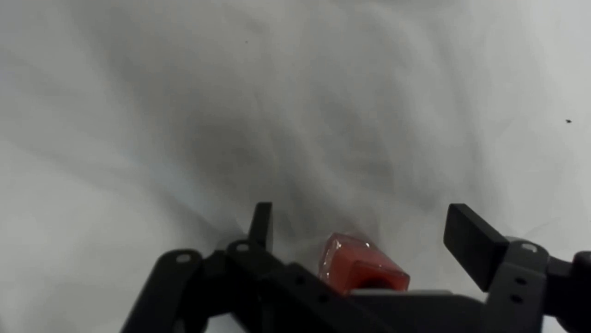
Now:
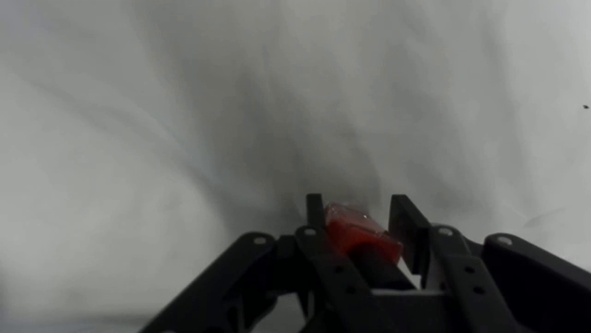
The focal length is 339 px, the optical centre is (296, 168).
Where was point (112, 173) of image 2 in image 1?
[114, 228]
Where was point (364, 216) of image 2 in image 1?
[367, 245]
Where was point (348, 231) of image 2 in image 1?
[356, 273]
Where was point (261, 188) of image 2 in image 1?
hidden
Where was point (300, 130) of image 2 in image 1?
[297, 168]
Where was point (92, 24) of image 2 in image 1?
[81, 84]
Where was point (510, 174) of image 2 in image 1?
[502, 192]
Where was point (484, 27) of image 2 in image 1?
[466, 55]
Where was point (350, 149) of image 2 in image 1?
[348, 182]
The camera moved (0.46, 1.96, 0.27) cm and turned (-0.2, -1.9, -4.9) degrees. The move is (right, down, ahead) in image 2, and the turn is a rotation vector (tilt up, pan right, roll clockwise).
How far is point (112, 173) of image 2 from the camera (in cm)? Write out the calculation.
In image 1: (114, 228)
Lens distortion: small
Without the rotation = (114, 228) rotated by (0.2, 1.9, 4.9) degrees = (124, 211)
Parallax in y = 211 − 173 = 38 px
Pixels from centre = 211 − 168 = 43 px
Depth = (focal length × move down − pixels from centre × move ahead) / parallax = (339 × 1.96 − 43 × 0.27) / 38 = (664.44 − 11.61) / 38 = 652.83 / 38 = 17.2 cm
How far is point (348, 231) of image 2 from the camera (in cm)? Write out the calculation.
In image 1: (356, 273)
Lens distortion: small
Without the rotation = (356, 273) rotated by (0.2, 1.9, 4.9) degrees = (358, 278)
Parallax in y = 278 − 231 = 47 px
Pixels from centre = 278 − 168 = 110 px
Depth = (focal length × move down − pixels from centre × move ahead) / parallax = (339 × 1.96 − 110 × 0.27) / 47 = (664.44 − 29.7) / 47 = 634.74 / 47 = 13.5 cm
